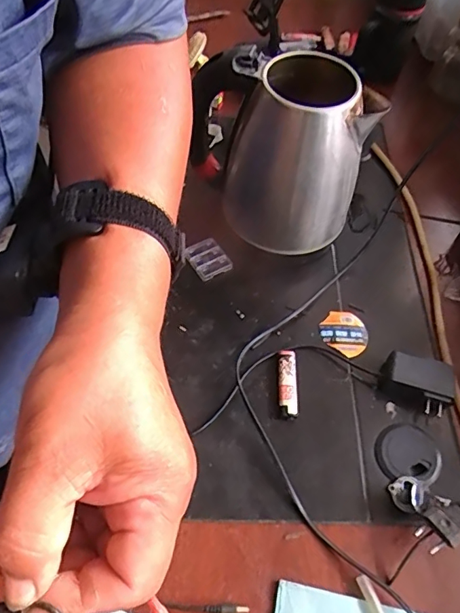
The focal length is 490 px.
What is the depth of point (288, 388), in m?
0.52
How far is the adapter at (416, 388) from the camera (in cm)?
52.0
